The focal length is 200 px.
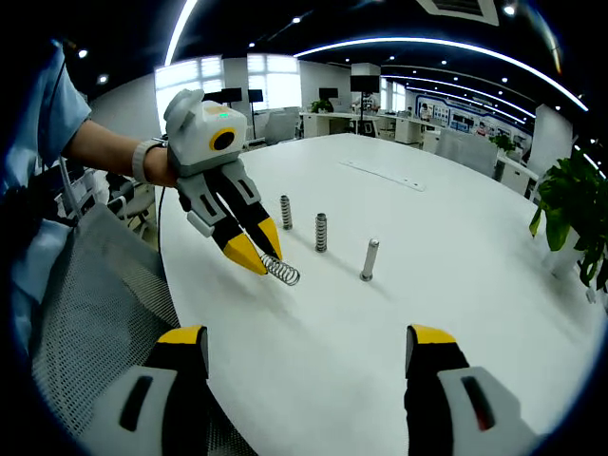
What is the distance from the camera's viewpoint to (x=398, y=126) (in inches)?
174.14

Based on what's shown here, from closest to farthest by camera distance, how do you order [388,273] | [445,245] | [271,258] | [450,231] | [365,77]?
[271,258]
[388,273]
[445,245]
[450,231]
[365,77]

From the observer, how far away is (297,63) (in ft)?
13.020

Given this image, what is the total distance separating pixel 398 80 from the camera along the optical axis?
5226 millimetres

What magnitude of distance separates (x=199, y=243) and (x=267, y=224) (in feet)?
0.614

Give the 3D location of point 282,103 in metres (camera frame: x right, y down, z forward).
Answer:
(-0.669, -3.486, 4.425)

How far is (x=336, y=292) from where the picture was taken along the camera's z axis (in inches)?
9.43

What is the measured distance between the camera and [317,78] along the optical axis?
177.18 inches

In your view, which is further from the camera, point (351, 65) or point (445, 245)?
point (351, 65)

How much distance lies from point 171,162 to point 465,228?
1.691ft

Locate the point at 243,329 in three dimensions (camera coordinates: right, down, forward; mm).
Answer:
(-72, 105, 199)

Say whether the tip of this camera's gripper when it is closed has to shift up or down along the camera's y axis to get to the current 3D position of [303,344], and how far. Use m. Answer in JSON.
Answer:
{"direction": "down", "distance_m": 0.051}

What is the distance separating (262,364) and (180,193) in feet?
0.633

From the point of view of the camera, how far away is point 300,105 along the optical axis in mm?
4725

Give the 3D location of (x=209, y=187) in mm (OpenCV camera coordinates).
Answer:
(-105, -51, 191)

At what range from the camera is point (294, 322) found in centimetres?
20.7

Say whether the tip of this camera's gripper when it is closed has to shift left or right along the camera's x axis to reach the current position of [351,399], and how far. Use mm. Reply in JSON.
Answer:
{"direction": "right", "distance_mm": 35}

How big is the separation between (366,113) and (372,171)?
3.826 m

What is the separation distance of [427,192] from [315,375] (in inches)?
20.09

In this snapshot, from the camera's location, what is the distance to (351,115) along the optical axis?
3242 mm

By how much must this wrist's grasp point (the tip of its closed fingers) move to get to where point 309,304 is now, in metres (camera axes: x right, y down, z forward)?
(-0.003, 0.019, 0.101)

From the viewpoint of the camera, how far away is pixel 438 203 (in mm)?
419

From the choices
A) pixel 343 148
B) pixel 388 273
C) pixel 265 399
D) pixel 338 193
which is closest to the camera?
pixel 265 399

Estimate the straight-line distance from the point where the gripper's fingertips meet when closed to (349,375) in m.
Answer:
0.086

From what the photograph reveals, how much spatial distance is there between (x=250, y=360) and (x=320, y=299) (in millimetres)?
108

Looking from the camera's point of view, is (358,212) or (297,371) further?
(358,212)

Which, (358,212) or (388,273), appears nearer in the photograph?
(388,273)
